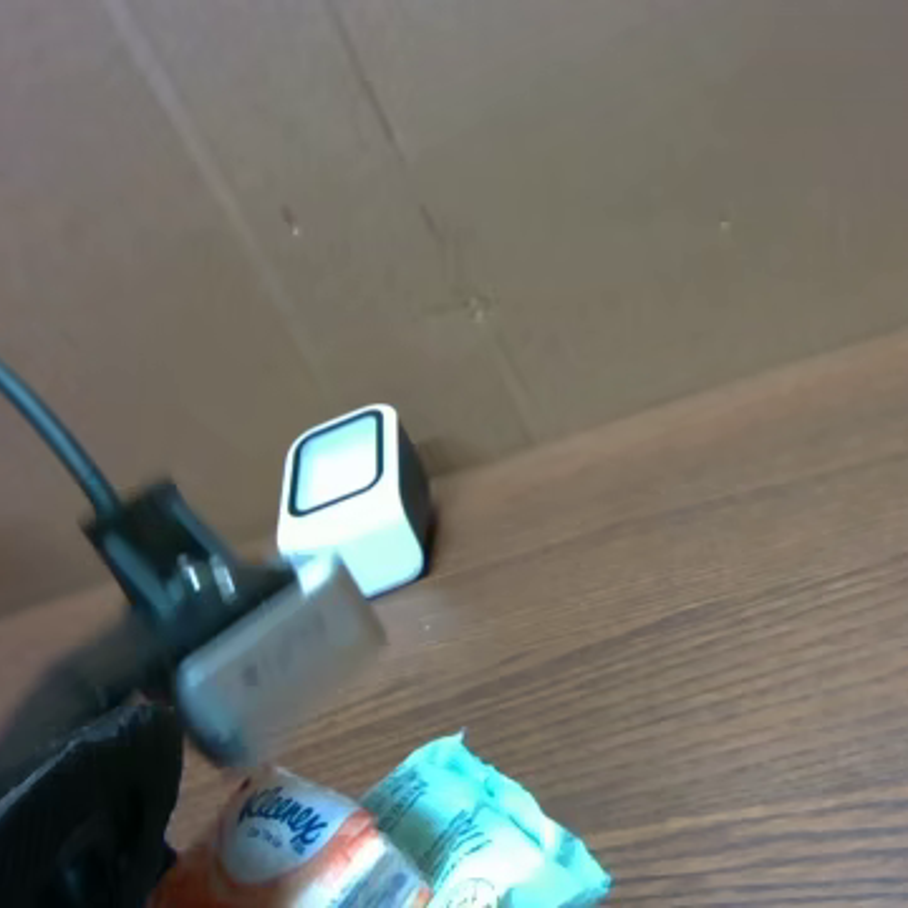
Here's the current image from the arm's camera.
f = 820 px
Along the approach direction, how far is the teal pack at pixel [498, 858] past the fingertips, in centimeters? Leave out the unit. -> 5.7
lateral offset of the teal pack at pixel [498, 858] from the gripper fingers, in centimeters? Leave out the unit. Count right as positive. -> -1.7
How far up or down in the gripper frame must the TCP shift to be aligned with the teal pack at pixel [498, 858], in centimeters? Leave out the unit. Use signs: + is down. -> +8.8
